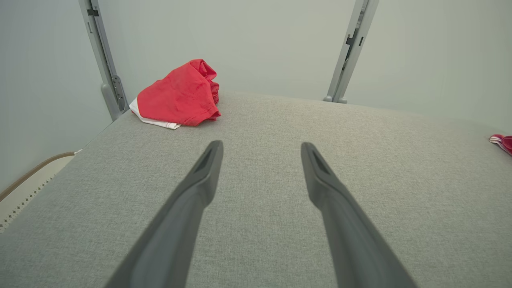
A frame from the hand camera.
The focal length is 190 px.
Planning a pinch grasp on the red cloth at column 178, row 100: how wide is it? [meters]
0.165 m

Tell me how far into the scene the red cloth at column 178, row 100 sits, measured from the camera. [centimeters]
37.4 cm

